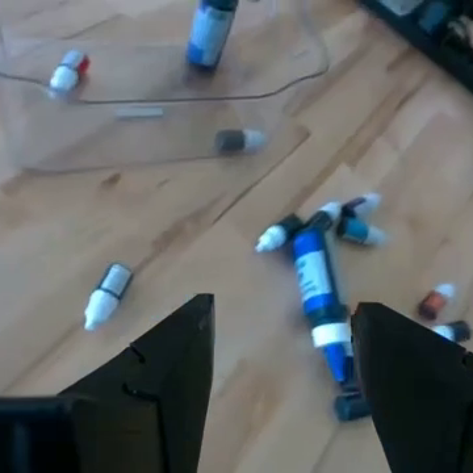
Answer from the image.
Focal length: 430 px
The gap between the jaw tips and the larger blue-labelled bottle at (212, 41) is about 14.4 in.
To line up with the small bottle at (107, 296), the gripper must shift left.
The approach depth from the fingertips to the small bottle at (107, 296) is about 6.3 in.
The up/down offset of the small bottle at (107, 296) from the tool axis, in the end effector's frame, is 3.1 in down.
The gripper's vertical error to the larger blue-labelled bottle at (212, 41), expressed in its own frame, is 3.8 in up.
